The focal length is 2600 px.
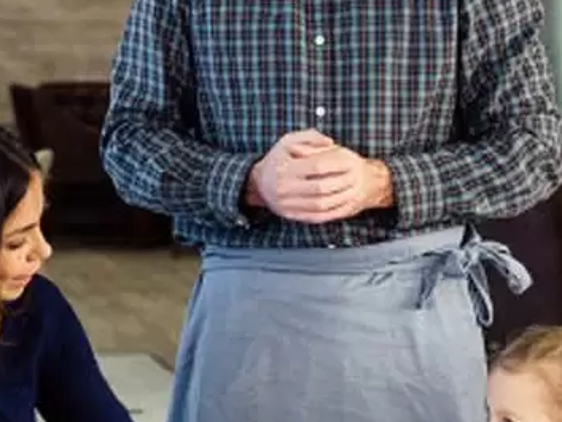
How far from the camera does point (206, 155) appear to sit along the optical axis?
3.30 metres

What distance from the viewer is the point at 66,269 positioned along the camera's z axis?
46.2 feet

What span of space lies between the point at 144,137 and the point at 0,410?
400 mm

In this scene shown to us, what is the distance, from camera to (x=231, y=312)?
335 centimetres

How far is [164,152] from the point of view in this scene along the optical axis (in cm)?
332

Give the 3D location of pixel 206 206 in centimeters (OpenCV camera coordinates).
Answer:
(-9, -1, 330)

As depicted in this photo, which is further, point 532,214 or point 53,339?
point 532,214

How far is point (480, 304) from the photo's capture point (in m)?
3.48

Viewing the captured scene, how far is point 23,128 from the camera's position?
15085mm

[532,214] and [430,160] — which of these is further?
[532,214]

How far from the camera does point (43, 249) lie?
3137mm

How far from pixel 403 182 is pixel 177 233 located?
43 centimetres

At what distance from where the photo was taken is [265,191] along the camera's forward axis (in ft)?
10.4

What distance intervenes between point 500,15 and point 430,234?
29 cm

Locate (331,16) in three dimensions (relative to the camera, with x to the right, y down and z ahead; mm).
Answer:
(66, -250, 3352)

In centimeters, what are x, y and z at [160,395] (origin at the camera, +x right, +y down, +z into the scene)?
(-45, 69, 976)

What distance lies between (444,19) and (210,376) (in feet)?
1.80

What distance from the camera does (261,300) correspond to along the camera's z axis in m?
3.32

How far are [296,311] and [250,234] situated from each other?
0.38 feet

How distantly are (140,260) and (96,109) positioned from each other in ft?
3.50
